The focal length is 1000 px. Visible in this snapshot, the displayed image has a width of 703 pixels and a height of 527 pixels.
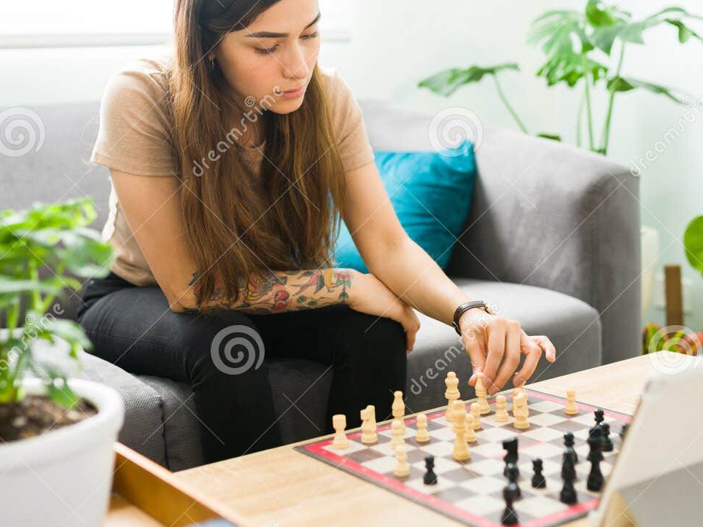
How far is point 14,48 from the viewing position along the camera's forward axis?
241 cm

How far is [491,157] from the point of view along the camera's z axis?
7.91 feet

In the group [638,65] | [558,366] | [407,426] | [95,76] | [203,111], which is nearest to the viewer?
[407,426]

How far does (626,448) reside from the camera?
2.97 feet

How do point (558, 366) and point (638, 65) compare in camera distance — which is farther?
point (638, 65)

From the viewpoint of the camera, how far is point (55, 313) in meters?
2.13

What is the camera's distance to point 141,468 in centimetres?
103

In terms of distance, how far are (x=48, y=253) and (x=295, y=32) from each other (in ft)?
3.19

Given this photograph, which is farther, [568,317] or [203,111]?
[568,317]

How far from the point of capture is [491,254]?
2.38 m

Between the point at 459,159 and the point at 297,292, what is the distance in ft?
2.75

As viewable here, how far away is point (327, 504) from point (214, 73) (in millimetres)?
921

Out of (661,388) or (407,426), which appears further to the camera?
(407,426)

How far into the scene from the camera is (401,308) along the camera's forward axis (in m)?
1.74

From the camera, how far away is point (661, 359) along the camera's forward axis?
5.10ft

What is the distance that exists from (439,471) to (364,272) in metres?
1.03

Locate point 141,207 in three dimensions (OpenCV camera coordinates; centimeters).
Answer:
(-34, -9, 163)

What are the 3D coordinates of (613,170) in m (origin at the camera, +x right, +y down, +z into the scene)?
(0.58, -0.21, 2.19)

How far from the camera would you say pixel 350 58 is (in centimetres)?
297

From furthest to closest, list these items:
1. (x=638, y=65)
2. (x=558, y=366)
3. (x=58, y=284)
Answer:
(x=638, y=65)
(x=558, y=366)
(x=58, y=284)

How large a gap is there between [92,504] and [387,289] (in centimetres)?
101

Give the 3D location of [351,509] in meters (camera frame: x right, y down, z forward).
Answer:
(0.00, 0.26, 1.05)

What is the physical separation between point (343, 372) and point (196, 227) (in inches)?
13.8
